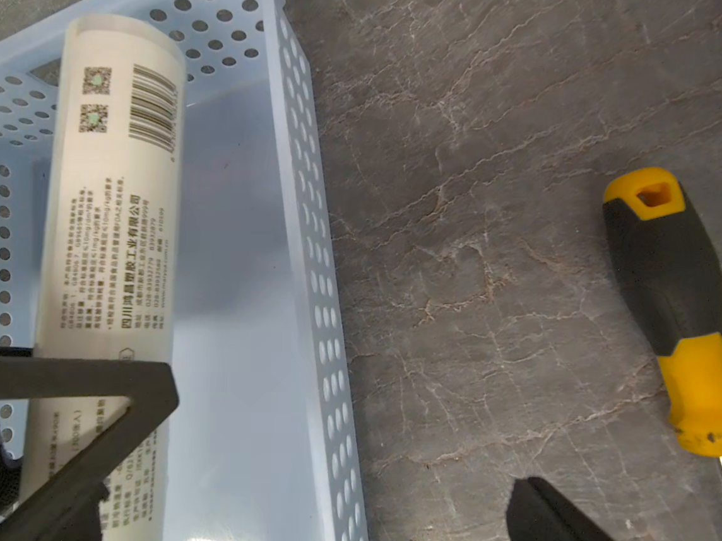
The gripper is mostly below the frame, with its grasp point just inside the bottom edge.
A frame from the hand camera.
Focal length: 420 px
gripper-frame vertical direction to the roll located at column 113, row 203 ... Up
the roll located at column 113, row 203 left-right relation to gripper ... Left
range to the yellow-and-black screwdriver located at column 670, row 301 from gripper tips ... 165 millimetres
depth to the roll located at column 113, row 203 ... 153 millimetres
